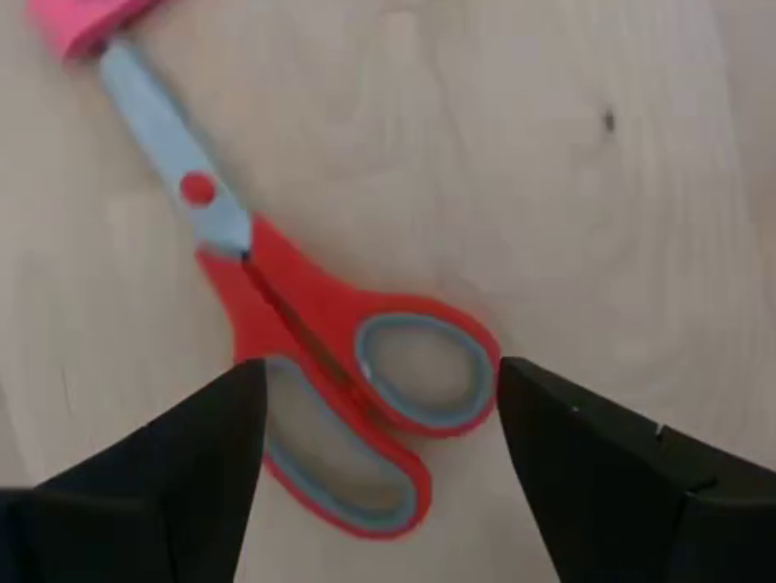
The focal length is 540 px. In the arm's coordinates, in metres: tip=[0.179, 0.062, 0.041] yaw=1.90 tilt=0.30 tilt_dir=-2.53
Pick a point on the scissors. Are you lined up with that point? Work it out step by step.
Scissors: at (305, 318)
Where the gripper would land: (378, 337)
Error right in the image ≈ -0.021 m
Error up in the image ≈ 0.006 m
Image right, in the arm's axes = (cos(yaw), sin(yaw)) = (cos(1.90), sin(1.90)) = (-0.323, 0.946)
Image up, in the arm's axes = (-sin(yaw), cos(yaw)) = (-0.946, -0.323)
Move = error right * image right + error up * image up = -0.021 * (-0.323, 0.946) + 0.006 * (-0.946, -0.323) = (0.001, -0.022) m
Goal = tip + move = (0.179, 0.062) + (0.001, -0.022) = (0.180, 0.040) m
Distance to move = sqrt(0.001^2 + (-0.022)^2) = 0.022 m
Lined up (within 0.02 m)? 0.022 >= 0.02, so no
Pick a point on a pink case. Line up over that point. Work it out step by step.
Pink case: at (80, 10)
Where the gripper would land: (378, 337)
Error right in the image ≈ -0.084 m
Error up in the image ≈ 0.091 m
Image right, in the arm's axes = (cos(yaw), sin(yaw)) = (cos(1.90), sin(1.90)) = (-0.323, 0.946)
Image up, in the arm's axes = (-sin(yaw), cos(yaw)) = (-0.946, -0.323)
Move = error right * image right + error up * image up = -0.084 * (-0.323, 0.946) + 0.091 * (-0.946, -0.323) = (-0.059, -0.109) m
Goal = tip + move = (0.179, 0.062) + (-0.059, -0.109) = (0.120, -0.047) m
Distance to move = sqrt((-0.059)^2 + (-0.109)^2) = 0.124 m
Lined up before the move (within 0.02 m)? 0.124 >= 0.02, so no
